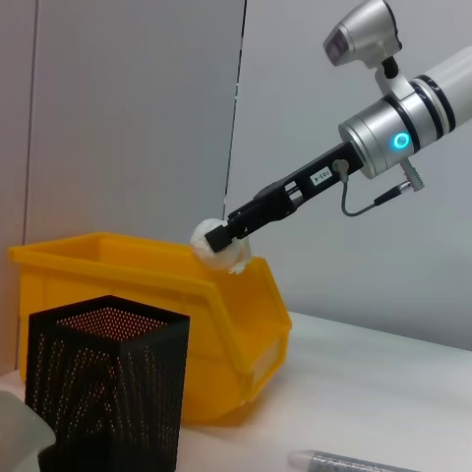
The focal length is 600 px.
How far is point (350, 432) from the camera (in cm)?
50.4
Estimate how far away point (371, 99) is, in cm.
83.1
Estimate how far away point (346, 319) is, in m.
0.868
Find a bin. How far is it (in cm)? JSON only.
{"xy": [238, 314], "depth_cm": 58.5}
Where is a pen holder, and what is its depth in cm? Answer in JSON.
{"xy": [106, 356], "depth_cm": 34.0}
